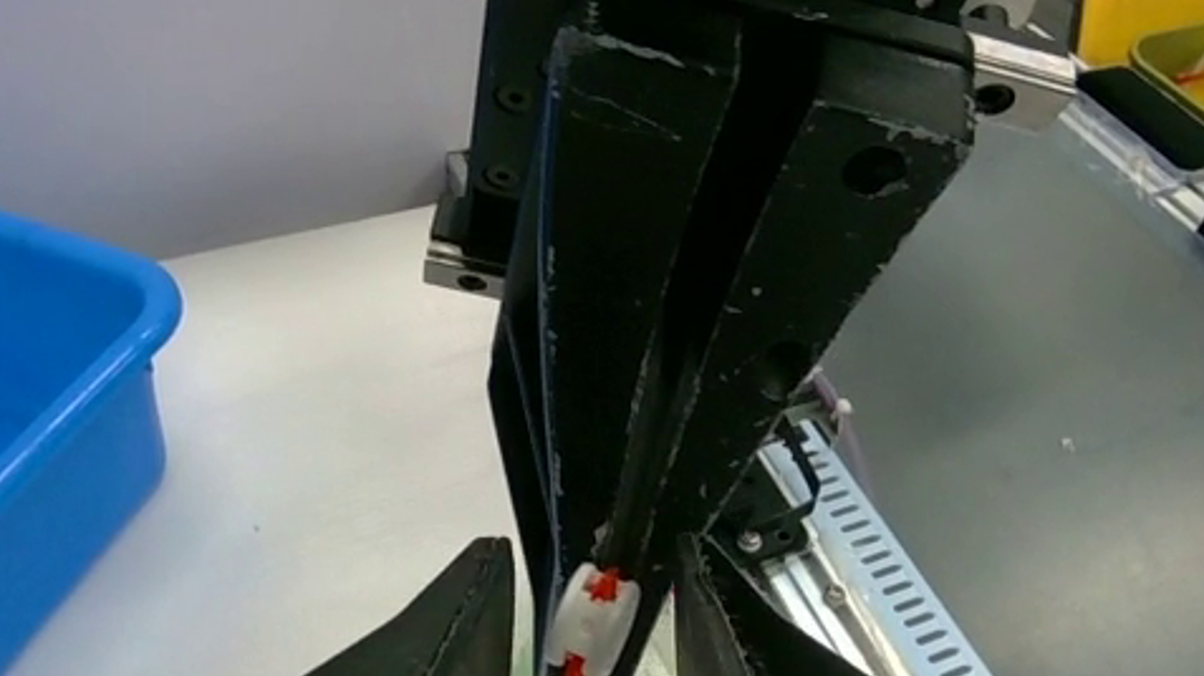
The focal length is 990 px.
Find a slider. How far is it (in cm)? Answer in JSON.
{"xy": [596, 619], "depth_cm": 15.7}
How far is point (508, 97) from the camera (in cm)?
14.5
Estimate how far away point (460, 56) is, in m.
0.691
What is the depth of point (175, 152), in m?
0.658
